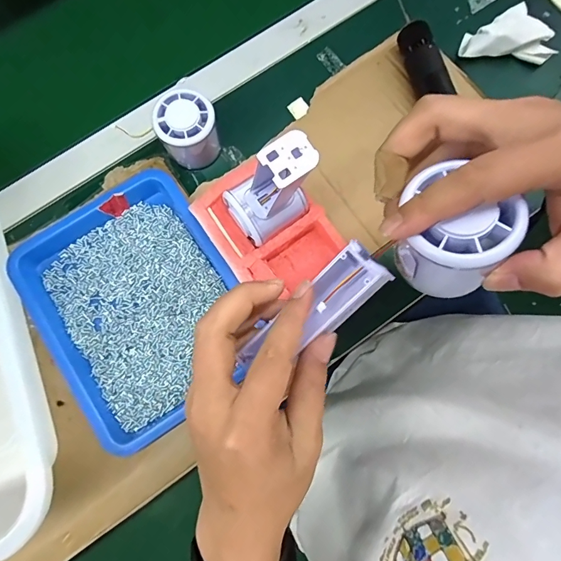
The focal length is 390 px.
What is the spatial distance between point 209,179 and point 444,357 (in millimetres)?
299

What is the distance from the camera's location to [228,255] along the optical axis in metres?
0.352

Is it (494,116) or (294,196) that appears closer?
(494,116)

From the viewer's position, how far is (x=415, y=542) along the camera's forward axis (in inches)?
9.33

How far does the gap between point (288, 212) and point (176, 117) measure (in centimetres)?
14.1

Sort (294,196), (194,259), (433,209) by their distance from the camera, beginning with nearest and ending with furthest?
(433,209) → (294,196) → (194,259)

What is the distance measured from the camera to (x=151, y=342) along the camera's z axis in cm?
37.2

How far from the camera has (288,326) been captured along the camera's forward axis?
0.207 meters

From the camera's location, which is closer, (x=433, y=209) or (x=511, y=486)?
(x=433, y=209)

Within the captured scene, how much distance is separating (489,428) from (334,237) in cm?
18.6

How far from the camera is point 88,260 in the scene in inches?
15.38

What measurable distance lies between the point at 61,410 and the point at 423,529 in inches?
12.63

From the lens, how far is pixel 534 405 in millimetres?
262

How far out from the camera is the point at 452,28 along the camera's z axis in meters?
0.440

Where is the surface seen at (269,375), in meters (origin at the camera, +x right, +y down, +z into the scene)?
(-0.006, 0.047, 0.198)

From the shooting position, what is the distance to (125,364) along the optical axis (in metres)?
0.370

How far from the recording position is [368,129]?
41.4 centimetres

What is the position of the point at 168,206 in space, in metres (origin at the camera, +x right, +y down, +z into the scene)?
(-0.114, -0.075, 0.399)

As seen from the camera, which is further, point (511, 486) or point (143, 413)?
point (143, 413)

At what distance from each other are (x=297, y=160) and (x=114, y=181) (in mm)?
252

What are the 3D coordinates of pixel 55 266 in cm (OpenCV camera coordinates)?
(-22.2, -1.4, 38.8)

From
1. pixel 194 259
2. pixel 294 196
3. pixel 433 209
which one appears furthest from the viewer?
pixel 194 259

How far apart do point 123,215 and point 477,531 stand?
1.243 ft
